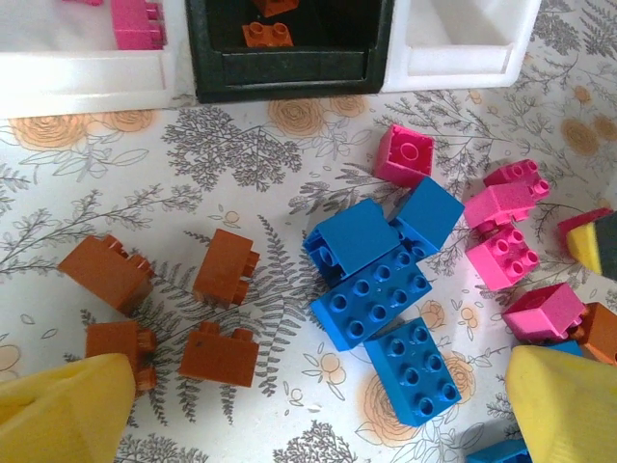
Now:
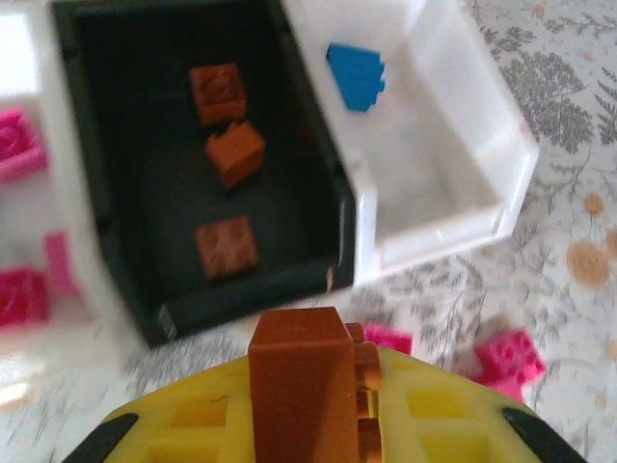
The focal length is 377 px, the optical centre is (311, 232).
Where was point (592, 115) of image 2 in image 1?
[578, 31]
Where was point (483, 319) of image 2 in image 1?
[491, 161]
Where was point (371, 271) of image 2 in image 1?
[400, 73]
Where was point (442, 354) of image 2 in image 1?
[456, 181]
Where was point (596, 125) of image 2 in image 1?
[582, 39]
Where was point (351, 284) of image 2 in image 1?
[381, 85]
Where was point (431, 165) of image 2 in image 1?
[443, 37]
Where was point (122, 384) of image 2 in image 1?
[162, 150]
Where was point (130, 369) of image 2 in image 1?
[170, 140]
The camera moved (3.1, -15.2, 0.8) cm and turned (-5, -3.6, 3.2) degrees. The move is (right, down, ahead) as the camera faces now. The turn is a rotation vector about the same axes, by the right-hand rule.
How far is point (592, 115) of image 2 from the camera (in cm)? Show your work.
Match in image 1: (578, 31)
Lens distortion: small
With the camera's turn undone = (578, 31) rotated by (5, 3.6, -3.2) degrees = (618, -42)
Disparity in y = -42 - 115 = -157 px
Pixels from centre = -42 - 232 = -274 px
Depth = (focal length × move down - pixels from centre × move ahead) / disparity = (377 × (-15.2) - (-274) × 0.8) / (-157) = (-5730.4 - (-219.2)) / (-157) = -5511.2 / (-157) = 35.1 cm
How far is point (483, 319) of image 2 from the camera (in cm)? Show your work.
Match in image 1: (491, 161)
Lens distortion: small
With the camera's turn undone = (491, 161) rotated by (5, 3.6, -3.2) degrees = (520, 112)
Disparity in y = 112 - 319 = -207 px
Pixels from centre = 112 - 232 = -120 px
Depth = (focal length × move down - pixels from centre × move ahead) / disparity = (377 × (-15.2) - (-120) × 0.8) / (-207) = (-5730.4 - (-96)) / (-207) = -5634.4 / (-207) = 27.2 cm
